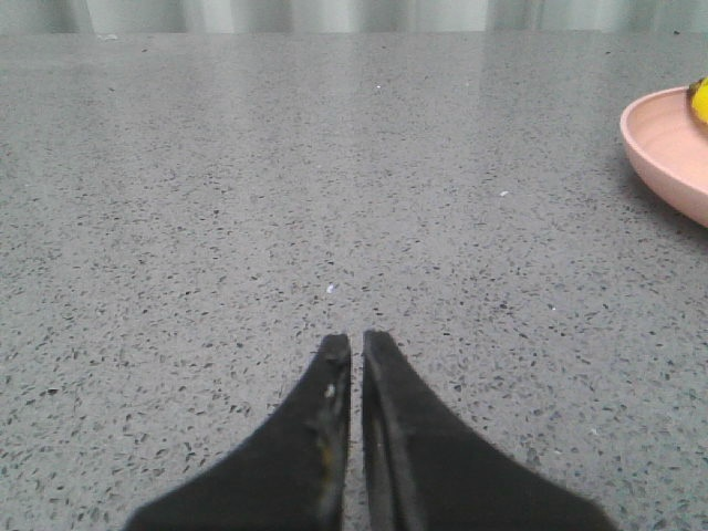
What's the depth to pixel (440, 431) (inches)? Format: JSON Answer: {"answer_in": 3}
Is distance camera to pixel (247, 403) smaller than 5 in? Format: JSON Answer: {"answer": false}
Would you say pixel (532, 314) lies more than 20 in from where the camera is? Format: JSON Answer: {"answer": false}
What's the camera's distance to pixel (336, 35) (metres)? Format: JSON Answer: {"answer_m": 0.62}
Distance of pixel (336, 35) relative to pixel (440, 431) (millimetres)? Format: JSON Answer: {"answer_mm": 607}
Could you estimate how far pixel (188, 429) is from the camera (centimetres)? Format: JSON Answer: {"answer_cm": 17}
